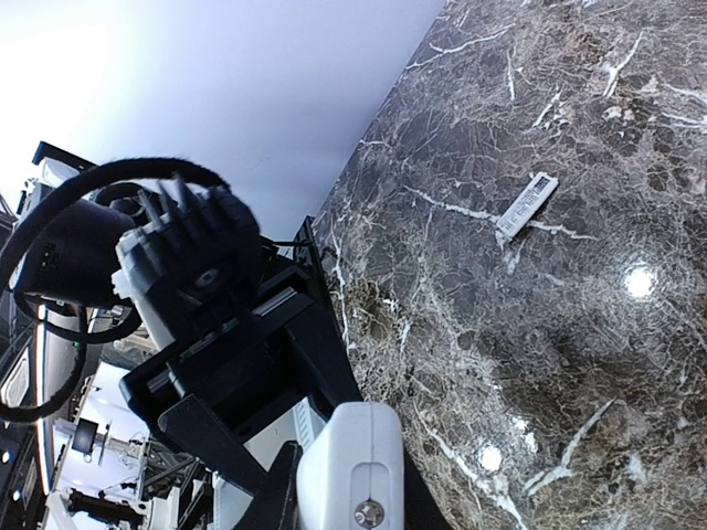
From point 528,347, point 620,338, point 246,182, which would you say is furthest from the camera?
point 246,182

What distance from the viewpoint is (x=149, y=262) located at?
0.080m

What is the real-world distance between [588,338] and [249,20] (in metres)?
0.686

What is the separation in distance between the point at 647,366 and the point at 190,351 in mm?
214

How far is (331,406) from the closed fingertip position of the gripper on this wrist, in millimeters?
47

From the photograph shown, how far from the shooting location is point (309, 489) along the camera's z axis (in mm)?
62

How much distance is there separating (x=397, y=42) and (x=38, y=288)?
2.267 feet

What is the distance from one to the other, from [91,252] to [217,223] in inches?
4.49

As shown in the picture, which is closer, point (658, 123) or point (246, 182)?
point (658, 123)

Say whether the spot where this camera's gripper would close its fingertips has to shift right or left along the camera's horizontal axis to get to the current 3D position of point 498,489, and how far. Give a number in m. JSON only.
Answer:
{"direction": "right", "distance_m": 0.093}

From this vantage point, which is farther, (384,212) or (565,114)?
(384,212)

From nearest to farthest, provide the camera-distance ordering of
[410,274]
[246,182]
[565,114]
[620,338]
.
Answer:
1. [620,338]
2. [565,114]
3. [410,274]
4. [246,182]

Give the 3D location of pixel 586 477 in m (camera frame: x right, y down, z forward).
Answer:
(0.124, 0.108, 0.145)

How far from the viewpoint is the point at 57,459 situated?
2.412 metres

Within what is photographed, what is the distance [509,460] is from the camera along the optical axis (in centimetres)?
19.1

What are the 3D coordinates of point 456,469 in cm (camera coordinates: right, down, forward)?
(7.6, 13.7, 22.1)

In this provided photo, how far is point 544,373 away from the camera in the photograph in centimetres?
19.7

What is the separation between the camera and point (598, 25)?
23.1 cm

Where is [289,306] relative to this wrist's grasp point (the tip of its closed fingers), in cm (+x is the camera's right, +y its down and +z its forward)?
(-2.3, -3.5, 6.5)

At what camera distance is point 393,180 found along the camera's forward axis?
0.482m

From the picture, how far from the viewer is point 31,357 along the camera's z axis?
13.540 ft

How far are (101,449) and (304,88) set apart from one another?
3.323 meters

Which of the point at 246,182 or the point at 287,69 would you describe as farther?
the point at 246,182

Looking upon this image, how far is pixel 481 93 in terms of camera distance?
14.51 inches

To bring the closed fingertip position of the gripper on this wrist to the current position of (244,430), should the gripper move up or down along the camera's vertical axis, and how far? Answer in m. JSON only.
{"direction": "down", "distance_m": 0.029}

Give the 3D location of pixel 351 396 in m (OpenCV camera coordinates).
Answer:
(0.003, 0.050, 0.139)

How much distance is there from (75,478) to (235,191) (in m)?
3.469
